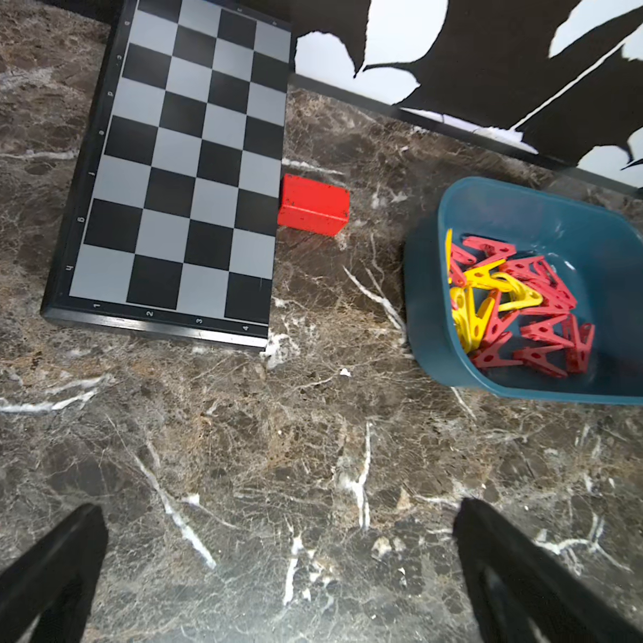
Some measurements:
(1) Starting a slow upward pan at the bottom of the picture, which would a viewer see before the other: the small red block at 315,204 or the red clothespin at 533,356?
Solution: The red clothespin
(2) If the photo is cropped starting at the lower edge, would the small red block at 315,204 be removed before the red clothespin?
Solution: No
(3) Which of the gripper's sides, right or left, faces the red clothespin from the wrist camera's view?
Solution: Right
(4) To drag the small blue box at 590,244 toward the middle of the image, which side of it do you hold, left or right?
Solution: Left
(5) Which direction would be a mistaken instruction for sliding from the small red block at 315,204 over to the red clothespin in this image, right or left?
Solution: Left
